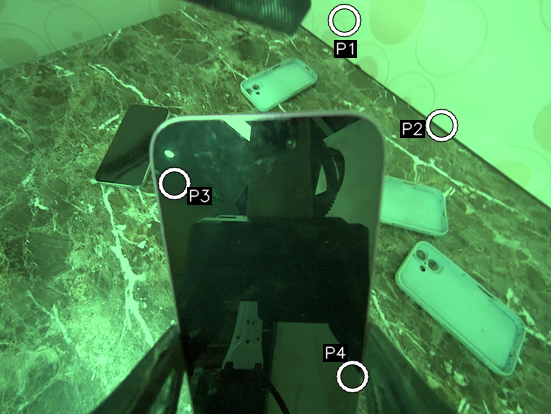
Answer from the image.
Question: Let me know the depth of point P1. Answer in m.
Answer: 0.504 m

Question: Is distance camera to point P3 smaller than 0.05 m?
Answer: nope

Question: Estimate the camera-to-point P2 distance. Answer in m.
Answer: 0.466 m

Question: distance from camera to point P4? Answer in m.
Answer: 0.095 m

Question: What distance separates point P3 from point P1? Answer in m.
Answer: 0.597 m

